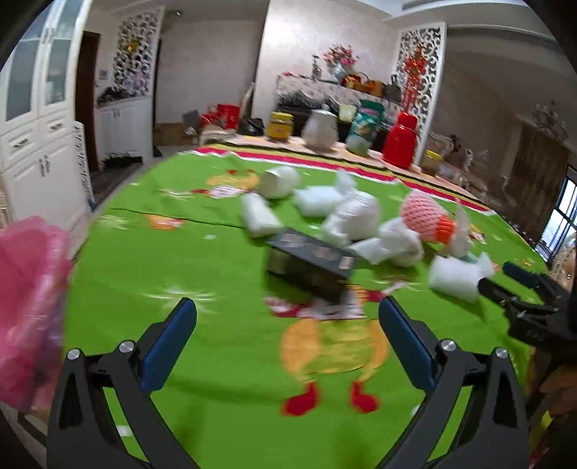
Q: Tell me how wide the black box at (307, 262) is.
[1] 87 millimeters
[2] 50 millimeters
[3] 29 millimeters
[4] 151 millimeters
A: [2] 50 millimeters
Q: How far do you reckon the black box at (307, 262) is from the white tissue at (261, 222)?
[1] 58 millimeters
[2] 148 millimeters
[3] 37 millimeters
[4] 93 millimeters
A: [4] 93 millimeters
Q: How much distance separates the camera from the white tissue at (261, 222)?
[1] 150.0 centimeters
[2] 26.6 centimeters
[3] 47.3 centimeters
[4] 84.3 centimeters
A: [2] 26.6 centimeters
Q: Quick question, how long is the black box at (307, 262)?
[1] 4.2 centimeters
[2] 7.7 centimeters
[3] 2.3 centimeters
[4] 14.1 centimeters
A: [2] 7.7 centimeters
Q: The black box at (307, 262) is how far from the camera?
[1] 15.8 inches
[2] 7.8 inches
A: [2] 7.8 inches
